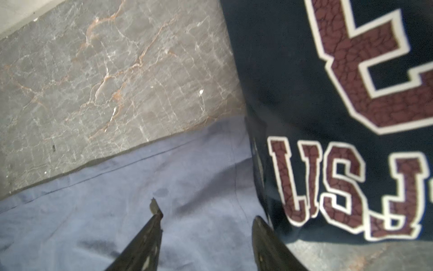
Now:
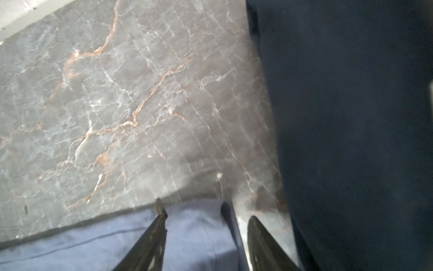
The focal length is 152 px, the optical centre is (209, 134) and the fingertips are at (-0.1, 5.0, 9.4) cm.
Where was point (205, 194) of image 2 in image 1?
[191, 107]
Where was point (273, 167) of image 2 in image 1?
[236, 79]
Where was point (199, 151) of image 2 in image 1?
[187, 76]
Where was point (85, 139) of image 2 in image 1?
[103, 83]
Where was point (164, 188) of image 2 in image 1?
[163, 109]
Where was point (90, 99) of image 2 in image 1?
[107, 52]
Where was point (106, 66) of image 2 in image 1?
[119, 26]
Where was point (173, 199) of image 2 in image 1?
[169, 115]
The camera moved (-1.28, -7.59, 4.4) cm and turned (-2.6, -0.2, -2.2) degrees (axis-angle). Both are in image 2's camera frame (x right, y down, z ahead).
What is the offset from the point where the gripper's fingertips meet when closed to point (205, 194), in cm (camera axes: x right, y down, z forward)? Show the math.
In image 1: (191, 107)
Lens distortion: small
With the camera's turn undone = (191, 107) rotated by (2.6, 0.2, 2.2) degrees = (193, 99)
Shift in y = 99 - 194 = -95 px
Pixels from centre = 99 - 134 = -35 px
Depth = (focal length · move down - pixels from centre · move ahead) / shift = (152 · (-7.59) - (-35) · 4.4) / (-95) = (-1153.68 - (-154)) / (-95) = -999.68 / (-95) = 10.5 cm
Right of the camera ≈ -0.3 cm
Down from the camera ≈ 3.9 cm
Offset = (right, down, depth) - fingertips = (-0.3, 3.9, 10.5) - (-0.1, 5.0, 9.4) = (-0.2, -1.1, 1.1) cm
Would the fingertips close on that exact spot? maybe
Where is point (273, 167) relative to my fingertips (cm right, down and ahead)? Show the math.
In image 1: (236, 79)
Lens distortion: small
With the camera's turn undone = (236, 79) rotated by (2.6, 0.2, 2.2) degrees = (239, 72)
Shift in y = 72 - 167 = -95 px
Pixels from centre = 72 - 134 = -62 px
Depth = (focal length · move down - pixels from centre · move ahead) / shift = (152 · (-7.59) - (-62) · 4.4) / (-95) = (-1153.68 - (-272.8)) / (-95) = -880.88 / (-95) = 9.3 cm
Right of the camera = (x - centre x) · depth / focal length = (273 - 209) · 9.3 / 152 = 3.9 cm
Down from the camera = (y - centre y) · depth / focal length = (167 - 134) · 9.3 / 152 = 2.0 cm
Offset = (right, down, depth) - fingertips = (3.9, 2.0, 9.3) - (-0.1, 5.0, 9.4) = (4.0, -3.0, -0.1) cm
Would the fingertips close on that exact spot? no
